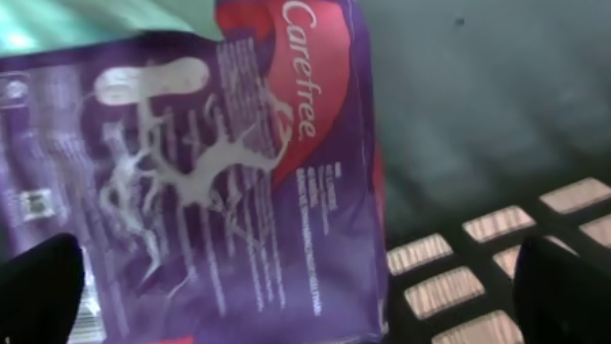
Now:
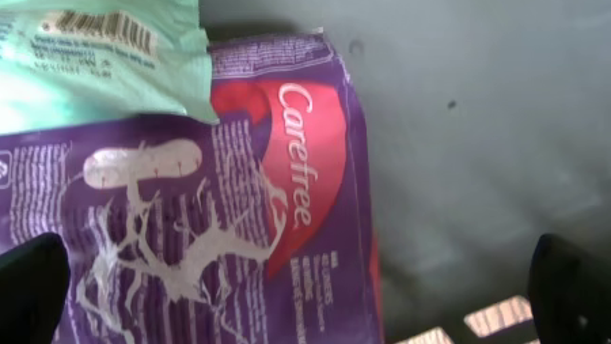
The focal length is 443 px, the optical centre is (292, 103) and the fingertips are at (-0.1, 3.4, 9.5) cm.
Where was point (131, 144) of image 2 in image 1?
[139, 63]
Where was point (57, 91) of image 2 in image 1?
[62, 11]
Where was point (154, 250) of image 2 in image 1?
[167, 161]
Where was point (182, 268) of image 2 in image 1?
[194, 177]
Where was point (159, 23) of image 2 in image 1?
out of view
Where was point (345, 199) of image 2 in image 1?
[349, 113]
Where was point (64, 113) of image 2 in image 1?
[71, 32]
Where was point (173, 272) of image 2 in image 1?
[185, 181]
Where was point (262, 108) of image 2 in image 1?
[266, 25]
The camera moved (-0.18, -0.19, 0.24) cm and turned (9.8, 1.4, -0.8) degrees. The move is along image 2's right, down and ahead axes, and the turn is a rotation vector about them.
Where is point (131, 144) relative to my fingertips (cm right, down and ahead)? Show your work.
In image 1: (139, 63)
Lens distortion: small
Corrected for the turn = (139, 63) rotated by (-9.8, -1.4, 0.8) degrees = (127, 137)
Parallax in y = 137 - 144 = -7 px, too small to triangulate
Depth by eye ≈ 11.6 cm
Right of the camera = (x - centre x) × depth / focal length = (131 - 292) × 11.6 / 443 = -4.2 cm
Down from the camera = (y - centre y) × depth / focal length = (144 - 103) × 11.6 / 443 = 1.1 cm
Offset = (right, down, depth) - fingertips = (-4.2, 1.1, 11.6) - (-0.1, 3.4, 9.5) = (-4.1, -2.3, 2.1) cm
Between the fingers? no
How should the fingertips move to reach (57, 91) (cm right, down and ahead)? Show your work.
In image 1: (62, 11)
Lens distortion: small
Corrected for the turn = (62, 11) rotated by (-9.8, -1.4, 0.8) degrees = (54, 84)
Parallax in y = 84 - 91 = -7 px, too small to triangulate
Depth by eye ≈ 10.5 cm
Right of the camera = (x - centre x) × depth / focal length = (57 - 292) × 10.5 / 443 = -5.6 cm
Down from the camera = (y - centre y) × depth / focal length = (91 - 103) × 10.5 / 443 = -0.3 cm
Offset = (right, down, depth) - fingertips = (-5.6, -0.3, 10.5) - (-0.1, 3.4, 9.5) = (-5.5, -3.7, 1.0) cm
Between the fingers? no
